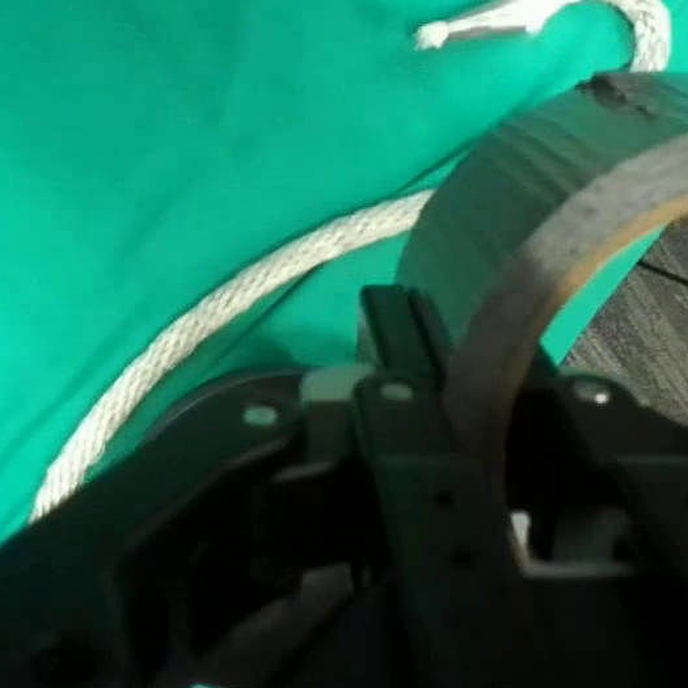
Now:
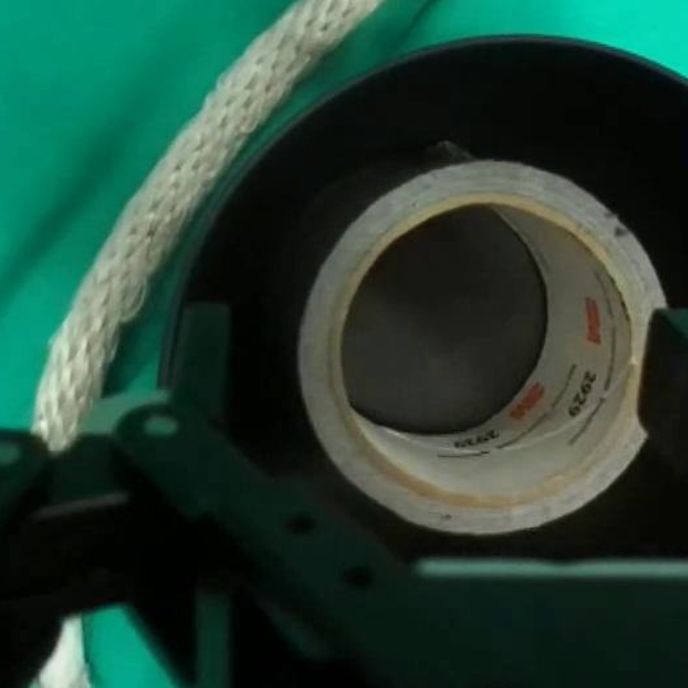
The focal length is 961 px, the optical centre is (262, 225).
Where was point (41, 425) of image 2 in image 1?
[44, 501]
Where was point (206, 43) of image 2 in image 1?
[157, 308]
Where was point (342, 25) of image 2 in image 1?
[231, 312]
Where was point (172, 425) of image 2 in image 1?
on the gripper
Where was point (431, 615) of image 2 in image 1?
on the gripper
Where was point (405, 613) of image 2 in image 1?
on the gripper
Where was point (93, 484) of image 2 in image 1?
on the gripper
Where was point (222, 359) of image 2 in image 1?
on the gripper
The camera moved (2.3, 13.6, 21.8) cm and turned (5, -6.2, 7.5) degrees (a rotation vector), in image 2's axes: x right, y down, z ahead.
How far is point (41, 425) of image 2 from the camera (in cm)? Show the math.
In image 1: (44, 501)
Lens distortion: small
Without the rotation = (44, 501) rotated by (-5, 6.2, -7.5) degrees = (190, 609)
Disparity in y = 609 - 425 = 184 px
Pixels from centre = 609 - 225 = 384 px
Depth = (focal length * move down - pixels from centre * move ahead) / disparity = (961 * 13.6 - 384 * 21.8) / 184 = (13069.6 - 8371.2) / 184 = 4698.4 / 184 = 25.5 cm
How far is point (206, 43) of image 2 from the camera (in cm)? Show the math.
In image 1: (157, 308)
Lens distortion: small
Without the rotation = (157, 308) rotated by (-5, 6.2, -7.5) degrees = (278, 399)
Disparity in y = 399 - 43 = 356 px
Pixels from centre = 399 - 225 = 174 px
Depth = (focal length * move down - pixels from centre * move ahead) / disparity = (961 * 13.6 - 174 * 21.8) / 356 = (13069.6 - 3793.2) / 356 = 9276.4 / 356 = 26.1 cm
